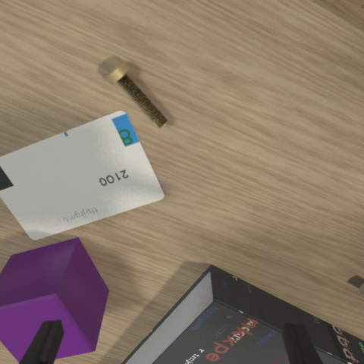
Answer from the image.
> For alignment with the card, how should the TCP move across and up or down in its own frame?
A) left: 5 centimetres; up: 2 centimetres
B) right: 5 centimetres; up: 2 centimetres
A)
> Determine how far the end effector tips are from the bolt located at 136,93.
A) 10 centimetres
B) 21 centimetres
A)
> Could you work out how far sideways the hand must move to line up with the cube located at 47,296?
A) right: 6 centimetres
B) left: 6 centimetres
B)
